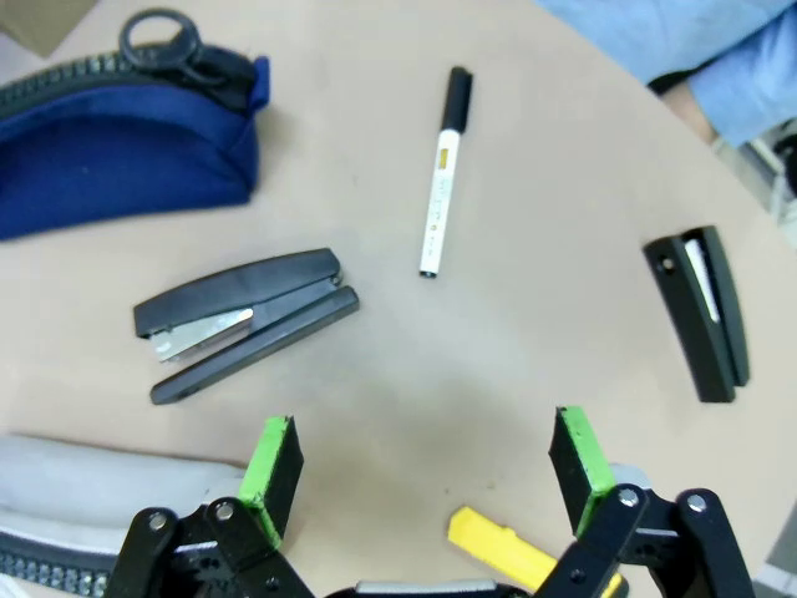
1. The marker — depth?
about 10.1 inches
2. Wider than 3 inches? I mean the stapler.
no
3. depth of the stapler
about 8.9 inches
